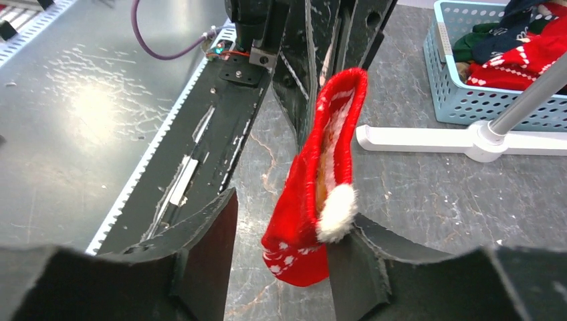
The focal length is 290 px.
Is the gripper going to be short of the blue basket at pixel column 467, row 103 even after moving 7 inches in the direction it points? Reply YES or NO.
YES.
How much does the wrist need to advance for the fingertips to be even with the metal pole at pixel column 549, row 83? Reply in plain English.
The axial distance from the jaws to the metal pole at pixel column 549, row 83 is 7 inches.
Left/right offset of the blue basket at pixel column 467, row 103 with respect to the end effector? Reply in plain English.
Taken left-right from the claw, the blue basket at pixel column 467, row 103 is located 10 inches to the right.
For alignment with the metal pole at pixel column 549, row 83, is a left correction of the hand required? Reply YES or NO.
NO.
